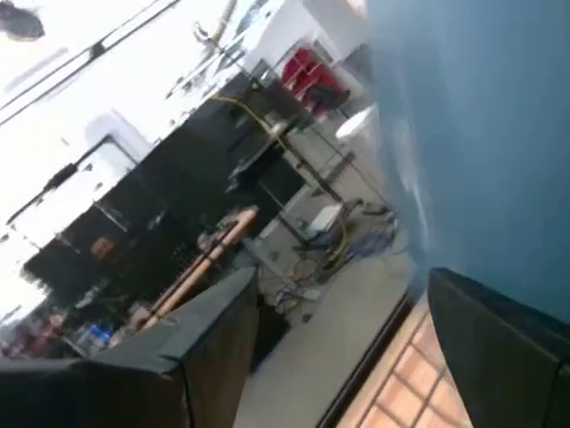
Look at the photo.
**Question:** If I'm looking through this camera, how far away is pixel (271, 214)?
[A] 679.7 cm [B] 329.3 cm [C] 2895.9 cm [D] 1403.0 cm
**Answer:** B

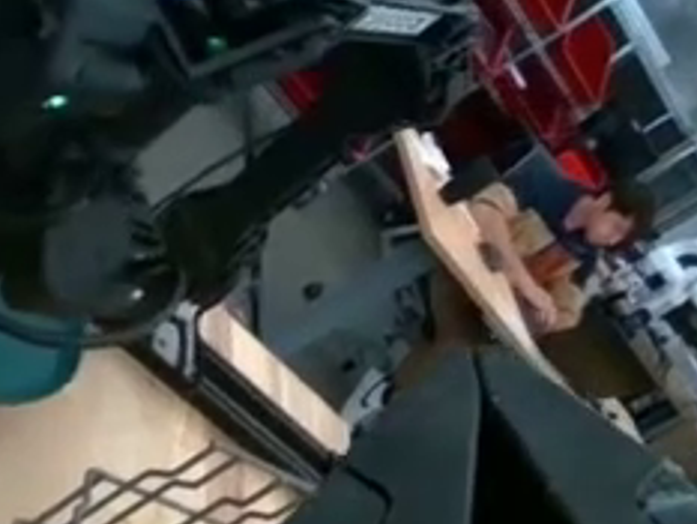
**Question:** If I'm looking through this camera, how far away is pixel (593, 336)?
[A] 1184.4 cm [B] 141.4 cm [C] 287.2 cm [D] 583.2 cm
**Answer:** C

